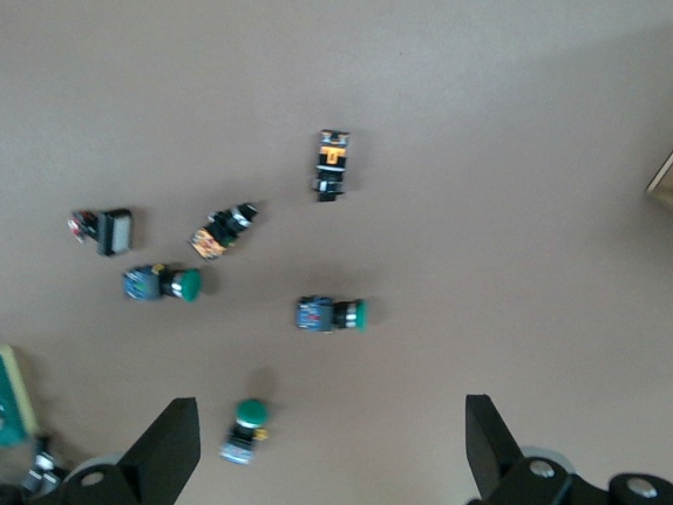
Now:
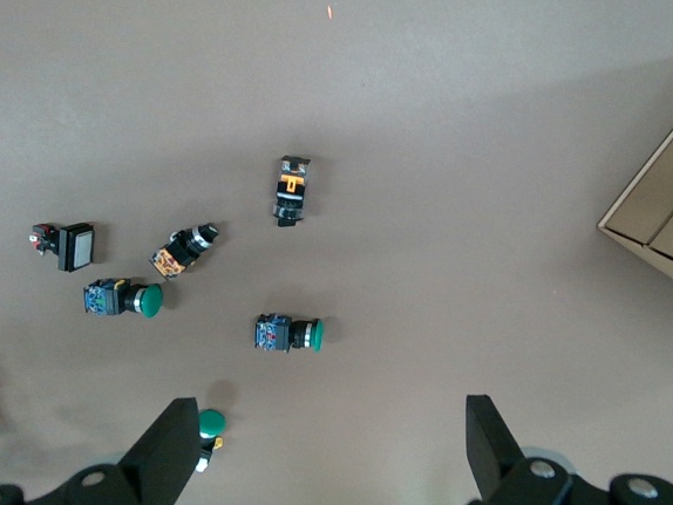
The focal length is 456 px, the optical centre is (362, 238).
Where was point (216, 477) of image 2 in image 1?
[258, 472]
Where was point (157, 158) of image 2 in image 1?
[195, 138]
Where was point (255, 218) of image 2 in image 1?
[294, 195]
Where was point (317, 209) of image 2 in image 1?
[357, 183]
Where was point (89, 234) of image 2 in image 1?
[128, 219]
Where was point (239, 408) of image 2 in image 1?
[282, 396]
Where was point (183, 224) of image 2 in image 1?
[222, 205]
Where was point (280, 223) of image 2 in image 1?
[321, 197]
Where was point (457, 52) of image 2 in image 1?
[495, 15]
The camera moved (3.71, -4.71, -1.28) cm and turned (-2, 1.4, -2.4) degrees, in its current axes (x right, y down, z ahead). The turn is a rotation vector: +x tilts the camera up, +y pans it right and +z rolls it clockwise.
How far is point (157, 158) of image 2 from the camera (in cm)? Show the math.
In image 1: (195, 138)
Lens distortion: small
With the camera's turn undone = (195, 138) rotated by (2, -1.4, 2.4) degrees = (186, 113)
Disparity in y = 113 - 158 = -45 px
Pixels from centre = 113 - 238 = -125 px
Depth = (focal length * move down - pixels from centre * move ahead) / disparity = (456 * (-4.71) - (-125) * (-1.28)) / (-45) = (-2147.76 - 160) / (-45) = -2307.76 / (-45) = 51.3 cm
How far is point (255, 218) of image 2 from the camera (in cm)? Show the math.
In image 1: (294, 195)
Lens distortion: small
With the camera's turn undone = (294, 195) rotated by (2, -1.4, 2.4) degrees = (284, 176)
Disparity in y = 176 - 218 = -42 px
Pixels from centre = 176 - 238 = -62 px
Depth = (focal length * move down - pixels from centre * move ahead) / disparity = (456 * (-4.71) - (-62) * (-1.28)) / (-42) = (-2147.76 - 79.36) / (-42) = -2227.12 / (-42) = 53.0 cm
